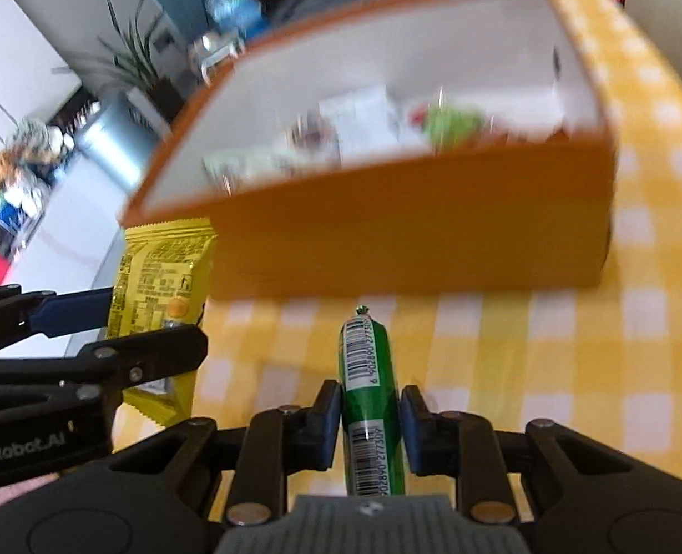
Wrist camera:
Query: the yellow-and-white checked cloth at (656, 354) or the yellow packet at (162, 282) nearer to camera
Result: the yellow packet
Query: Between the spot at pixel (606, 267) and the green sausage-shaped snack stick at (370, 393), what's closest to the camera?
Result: the green sausage-shaped snack stick at (370, 393)
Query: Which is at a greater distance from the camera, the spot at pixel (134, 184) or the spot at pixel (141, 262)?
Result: the spot at pixel (134, 184)
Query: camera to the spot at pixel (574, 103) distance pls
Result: approx. 0.249 meters
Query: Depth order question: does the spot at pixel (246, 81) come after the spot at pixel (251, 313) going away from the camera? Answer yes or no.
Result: yes
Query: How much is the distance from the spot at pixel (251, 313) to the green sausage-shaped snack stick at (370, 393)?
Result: approx. 0.197 meters
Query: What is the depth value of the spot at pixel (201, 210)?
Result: approx. 0.221 meters
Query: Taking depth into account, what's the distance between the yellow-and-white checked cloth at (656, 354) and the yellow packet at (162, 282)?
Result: approx. 0.237 meters
